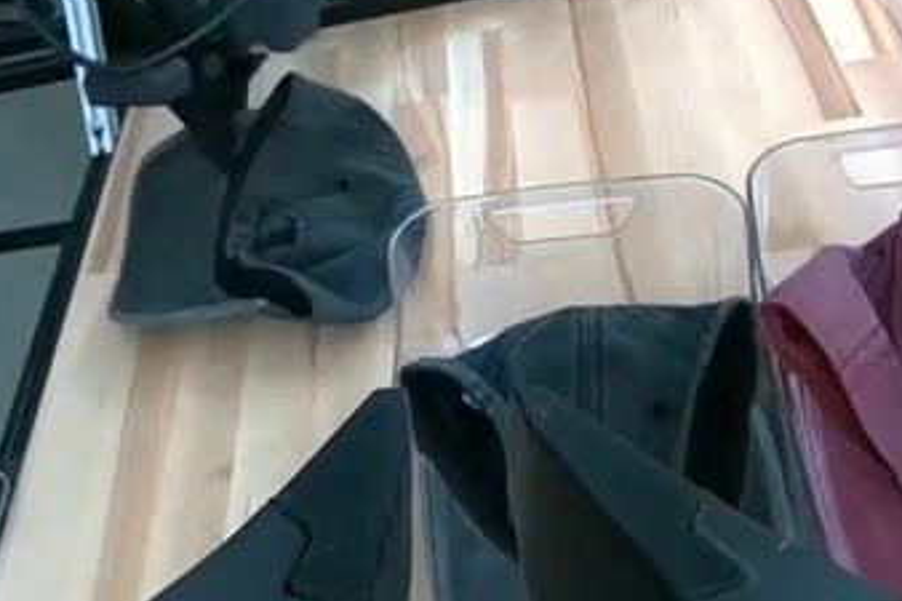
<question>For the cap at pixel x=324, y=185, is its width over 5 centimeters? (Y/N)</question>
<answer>Y</answer>
